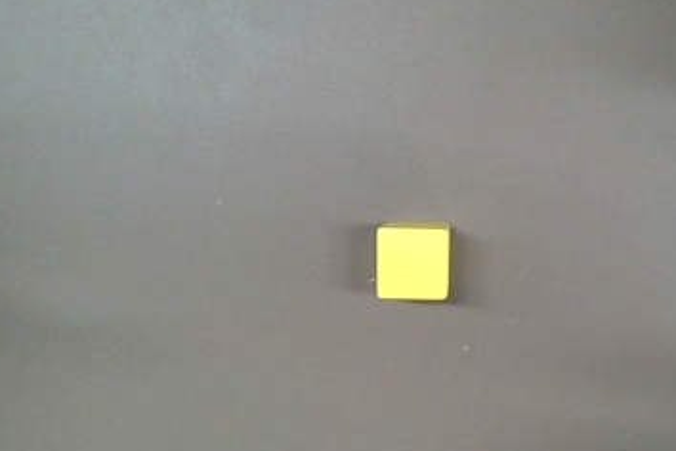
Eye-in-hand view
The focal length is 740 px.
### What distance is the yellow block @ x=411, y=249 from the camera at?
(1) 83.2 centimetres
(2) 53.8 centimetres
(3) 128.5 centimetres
2

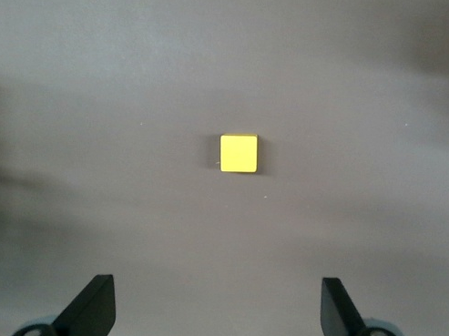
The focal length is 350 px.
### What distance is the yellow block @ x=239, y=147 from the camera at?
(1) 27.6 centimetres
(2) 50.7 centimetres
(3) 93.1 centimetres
2

